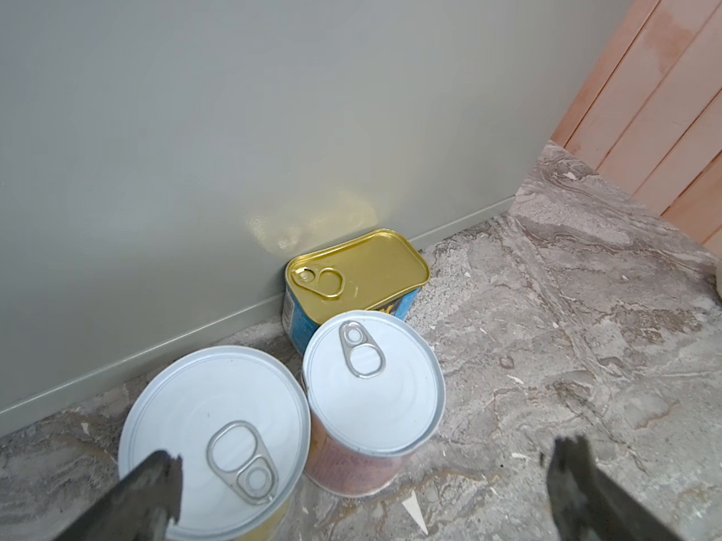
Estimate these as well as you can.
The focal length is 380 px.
**Question:** Should you shift left or right to be lined up with the yellow can at x=220, y=411?
**Answer:** Left

**Question:** What is the fingertip distance to the pink-labelled can at x=373, y=374? No need to be exact.
**Answer:** About 10 centimeters

**Question:** depth of the yellow can at x=220, y=411
No need to be exact.
**Answer:** About 17 centimeters

